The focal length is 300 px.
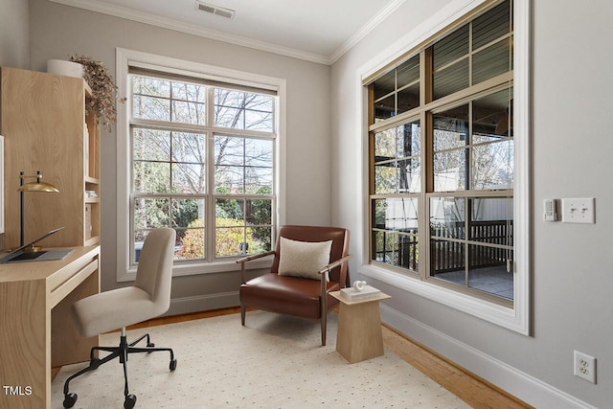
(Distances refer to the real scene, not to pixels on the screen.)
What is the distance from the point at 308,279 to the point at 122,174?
80.1 inches

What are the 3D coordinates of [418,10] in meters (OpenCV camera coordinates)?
(0.90, -1.58, 2.46)

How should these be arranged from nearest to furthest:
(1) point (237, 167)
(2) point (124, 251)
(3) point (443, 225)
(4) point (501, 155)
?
(4) point (501, 155) < (3) point (443, 225) < (2) point (124, 251) < (1) point (237, 167)

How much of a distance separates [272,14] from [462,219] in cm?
253

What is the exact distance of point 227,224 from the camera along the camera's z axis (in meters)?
3.42

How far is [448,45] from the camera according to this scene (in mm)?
2355

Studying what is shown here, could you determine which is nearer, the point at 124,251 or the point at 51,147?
the point at 51,147

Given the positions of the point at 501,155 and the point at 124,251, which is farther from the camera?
the point at 124,251

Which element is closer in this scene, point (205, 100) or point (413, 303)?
point (413, 303)

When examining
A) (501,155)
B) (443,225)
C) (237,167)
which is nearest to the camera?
(501,155)

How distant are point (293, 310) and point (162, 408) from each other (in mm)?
1069

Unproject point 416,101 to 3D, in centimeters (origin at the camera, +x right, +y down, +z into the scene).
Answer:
(96, -91, 266)

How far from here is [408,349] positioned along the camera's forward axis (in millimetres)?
2391

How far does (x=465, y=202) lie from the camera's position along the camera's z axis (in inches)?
86.9

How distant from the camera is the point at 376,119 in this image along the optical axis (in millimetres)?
3156

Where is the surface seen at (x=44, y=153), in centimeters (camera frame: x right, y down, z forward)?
(-180, -35, 209)

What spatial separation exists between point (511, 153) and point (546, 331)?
3.39 ft

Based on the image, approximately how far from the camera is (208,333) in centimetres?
265

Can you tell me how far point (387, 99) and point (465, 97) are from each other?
0.96m

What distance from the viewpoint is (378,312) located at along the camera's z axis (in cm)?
226

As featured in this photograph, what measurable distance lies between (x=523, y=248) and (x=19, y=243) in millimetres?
3171

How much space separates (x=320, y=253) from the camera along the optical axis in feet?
9.37

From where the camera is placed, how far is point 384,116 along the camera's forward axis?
3051 millimetres
